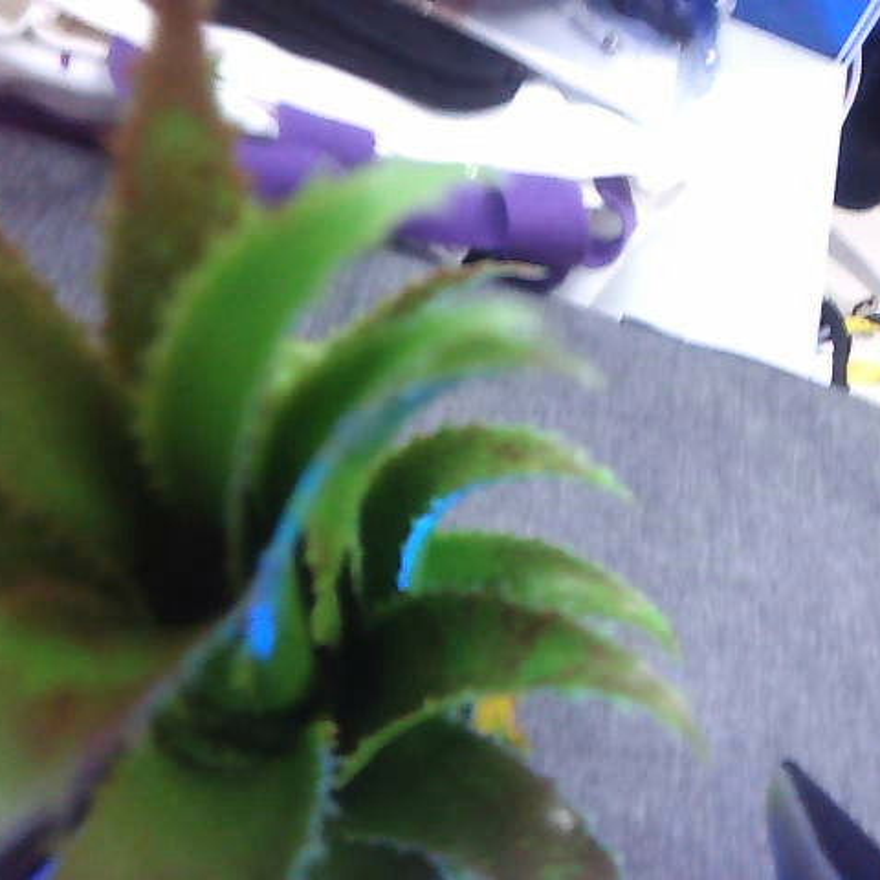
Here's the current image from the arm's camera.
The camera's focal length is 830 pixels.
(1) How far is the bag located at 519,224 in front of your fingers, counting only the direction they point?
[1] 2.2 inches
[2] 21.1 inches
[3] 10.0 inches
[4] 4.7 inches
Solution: [3]
